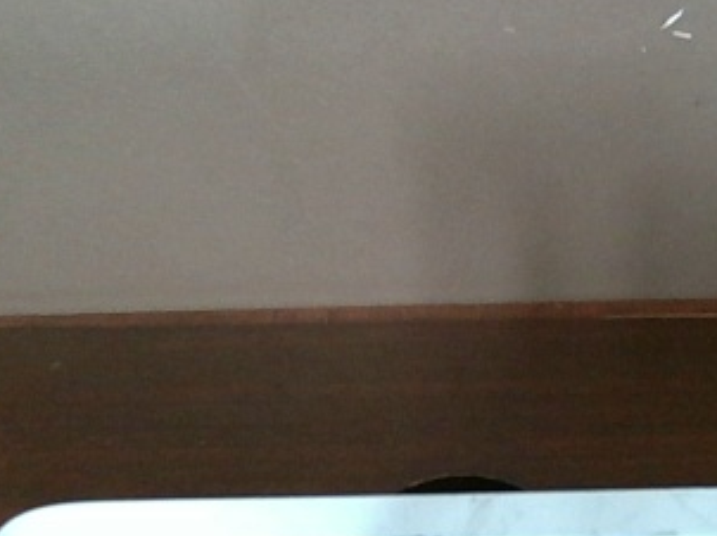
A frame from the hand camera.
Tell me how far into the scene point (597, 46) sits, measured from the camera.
Roughly 10.4 in.

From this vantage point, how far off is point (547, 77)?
Roughly 10.7 in.

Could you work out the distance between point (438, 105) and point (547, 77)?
Roughly 1.3 in.

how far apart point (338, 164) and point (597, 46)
Roughly 3.3 in.

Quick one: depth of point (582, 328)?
Roughly 11.1 in.

